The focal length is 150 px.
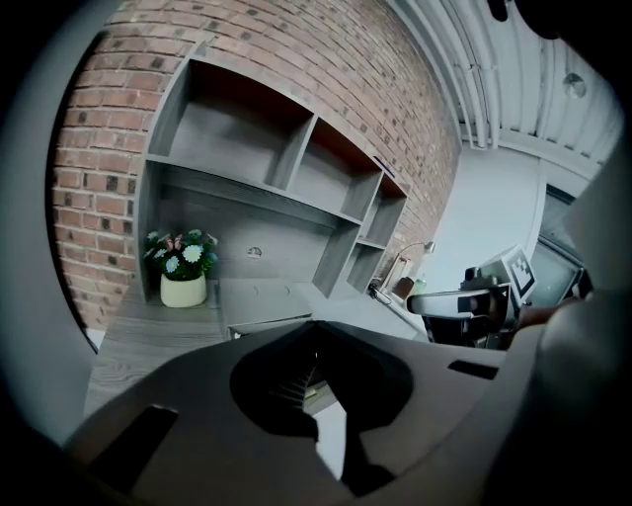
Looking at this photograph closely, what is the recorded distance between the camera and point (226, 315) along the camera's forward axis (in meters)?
0.296

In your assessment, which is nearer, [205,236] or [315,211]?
[205,236]

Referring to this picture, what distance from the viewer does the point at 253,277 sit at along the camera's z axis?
53.8 cm

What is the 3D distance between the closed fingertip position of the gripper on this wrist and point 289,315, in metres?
0.306

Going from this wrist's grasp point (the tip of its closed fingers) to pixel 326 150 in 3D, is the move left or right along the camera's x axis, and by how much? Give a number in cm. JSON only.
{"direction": "right", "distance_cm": 3.5}

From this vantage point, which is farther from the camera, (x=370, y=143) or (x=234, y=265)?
(x=370, y=143)

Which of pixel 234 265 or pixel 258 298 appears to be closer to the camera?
pixel 258 298

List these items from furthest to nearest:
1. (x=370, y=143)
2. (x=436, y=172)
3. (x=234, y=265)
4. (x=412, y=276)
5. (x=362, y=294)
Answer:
(x=412, y=276), (x=436, y=172), (x=362, y=294), (x=370, y=143), (x=234, y=265)

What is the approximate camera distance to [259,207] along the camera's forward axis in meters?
0.444

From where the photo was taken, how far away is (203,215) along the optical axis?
36.9cm

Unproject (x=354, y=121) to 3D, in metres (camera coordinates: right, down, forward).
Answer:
(0.159, -0.523, 0.476)

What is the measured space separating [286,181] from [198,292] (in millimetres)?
363

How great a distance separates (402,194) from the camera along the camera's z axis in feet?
2.030

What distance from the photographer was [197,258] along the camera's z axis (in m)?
0.264

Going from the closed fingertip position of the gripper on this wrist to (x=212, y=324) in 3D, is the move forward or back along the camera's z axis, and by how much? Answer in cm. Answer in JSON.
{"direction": "forward", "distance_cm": 19.2}

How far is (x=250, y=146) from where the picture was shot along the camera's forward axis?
0.352 m

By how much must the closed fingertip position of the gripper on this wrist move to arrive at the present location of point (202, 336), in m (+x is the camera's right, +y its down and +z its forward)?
(-0.258, 0.139, 0.152)

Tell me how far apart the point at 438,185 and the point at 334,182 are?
4.427 ft

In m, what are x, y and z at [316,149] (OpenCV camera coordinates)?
(0.007, -0.347, 0.453)

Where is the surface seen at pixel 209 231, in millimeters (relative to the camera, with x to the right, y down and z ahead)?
(-316, -58, 396)

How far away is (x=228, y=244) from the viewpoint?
444 mm

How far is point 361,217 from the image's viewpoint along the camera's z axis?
0.526 meters

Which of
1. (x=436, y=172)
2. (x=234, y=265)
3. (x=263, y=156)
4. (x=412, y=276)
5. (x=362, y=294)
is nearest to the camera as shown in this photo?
(x=263, y=156)

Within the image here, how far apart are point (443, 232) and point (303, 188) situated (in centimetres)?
195.2

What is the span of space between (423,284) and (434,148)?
1092 mm

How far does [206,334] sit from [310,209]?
48.1 centimetres

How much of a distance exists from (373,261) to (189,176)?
811 millimetres
